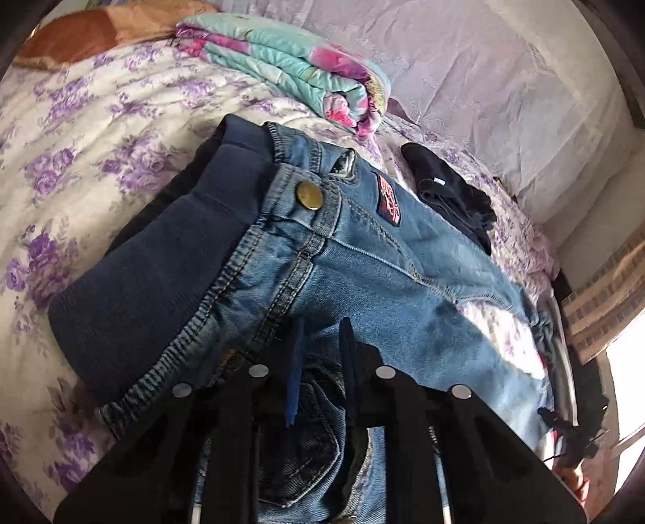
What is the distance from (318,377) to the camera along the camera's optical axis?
10.3 cm

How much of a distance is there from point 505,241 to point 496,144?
0.32 m

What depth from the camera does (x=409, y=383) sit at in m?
0.07

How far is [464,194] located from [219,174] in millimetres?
535

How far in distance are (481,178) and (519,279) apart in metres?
0.34

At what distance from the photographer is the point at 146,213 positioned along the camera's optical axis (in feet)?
0.34

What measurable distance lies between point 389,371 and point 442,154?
0.73 metres

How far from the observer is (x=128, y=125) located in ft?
0.42

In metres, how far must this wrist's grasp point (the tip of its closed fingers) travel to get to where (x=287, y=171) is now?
0.09

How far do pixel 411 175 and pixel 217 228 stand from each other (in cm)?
42.9

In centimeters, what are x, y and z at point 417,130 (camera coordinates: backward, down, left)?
(-63.8, -41.0, -29.3)

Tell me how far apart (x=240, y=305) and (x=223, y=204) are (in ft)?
0.17

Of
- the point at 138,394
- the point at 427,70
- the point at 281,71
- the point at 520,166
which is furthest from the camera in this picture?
the point at 520,166

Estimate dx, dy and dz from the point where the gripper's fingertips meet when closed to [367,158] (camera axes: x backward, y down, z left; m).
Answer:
(-0.183, -0.180, -0.064)

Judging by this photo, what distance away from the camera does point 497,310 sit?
1.046 feet

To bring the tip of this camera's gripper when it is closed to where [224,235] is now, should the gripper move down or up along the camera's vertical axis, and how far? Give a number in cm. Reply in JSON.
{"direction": "up", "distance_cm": 4.9}

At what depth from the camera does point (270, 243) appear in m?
0.12

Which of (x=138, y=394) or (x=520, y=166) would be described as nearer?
(x=138, y=394)

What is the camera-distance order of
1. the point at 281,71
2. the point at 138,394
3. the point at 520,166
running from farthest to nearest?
the point at 520,166 → the point at 281,71 → the point at 138,394

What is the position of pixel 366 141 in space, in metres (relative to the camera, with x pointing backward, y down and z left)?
(-0.352, -0.194, -0.072)

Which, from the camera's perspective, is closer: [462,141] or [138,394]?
[138,394]

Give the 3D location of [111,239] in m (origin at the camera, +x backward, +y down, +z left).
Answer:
(-0.089, -0.012, 0.102)

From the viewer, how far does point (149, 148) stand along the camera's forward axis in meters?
0.13

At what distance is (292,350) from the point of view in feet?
0.28

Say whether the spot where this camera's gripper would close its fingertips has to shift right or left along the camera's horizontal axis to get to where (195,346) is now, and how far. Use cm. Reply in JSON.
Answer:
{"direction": "left", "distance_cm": 5.0}

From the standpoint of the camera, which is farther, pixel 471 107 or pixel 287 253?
pixel 471 107

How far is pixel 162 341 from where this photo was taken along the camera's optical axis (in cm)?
8.0
